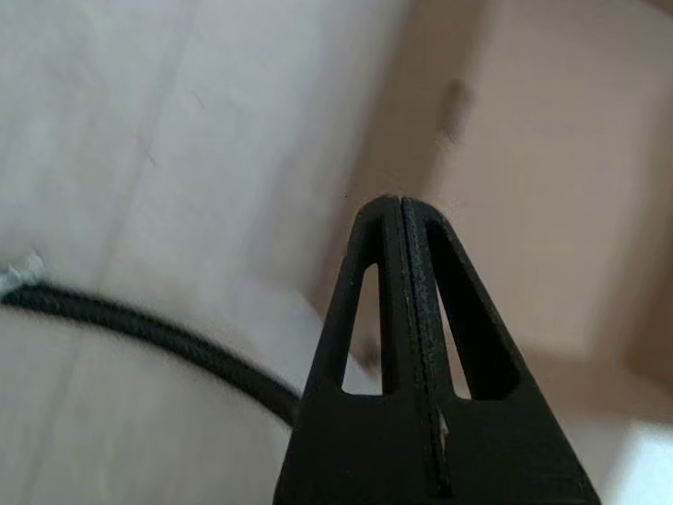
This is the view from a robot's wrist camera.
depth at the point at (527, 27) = 42.1 centimeters
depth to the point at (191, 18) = 36.6 centimeters
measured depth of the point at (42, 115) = 35.6 centimeters
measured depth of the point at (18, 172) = 36.1 centimeters
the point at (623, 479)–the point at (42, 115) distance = 64.1 centimeters
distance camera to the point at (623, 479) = 63.0 centimeters
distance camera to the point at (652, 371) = 52.0 centimeters
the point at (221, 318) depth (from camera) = 42.5 centimeters
